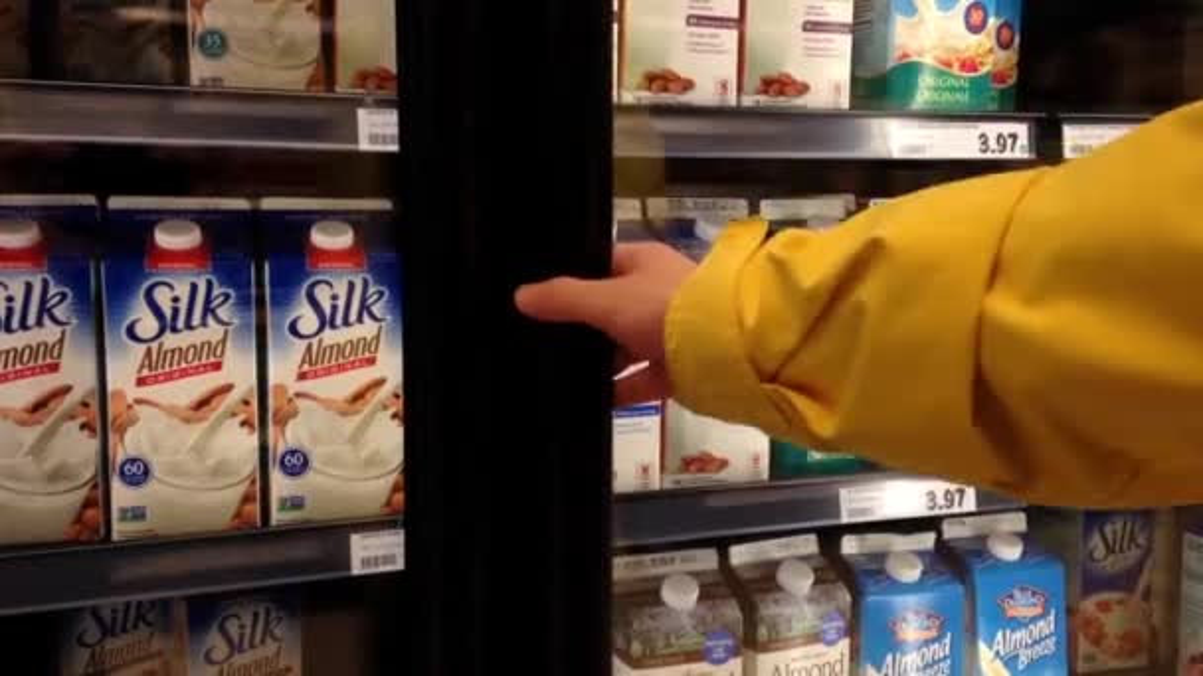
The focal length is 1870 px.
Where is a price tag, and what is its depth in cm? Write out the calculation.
Position in the image: (905, 501)
Edges: (839, 505), (976, 497)
Size in the image = √((976 - 839)² + (505 - 497)²) = 137 px
Real size ≈ 10.3 cm
Depth = focal length × real size / size in the image = 1870 × 10.3 / 137 = 140.6 cm
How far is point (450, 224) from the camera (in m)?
0.956
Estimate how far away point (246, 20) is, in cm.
128.7
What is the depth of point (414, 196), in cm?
95.8
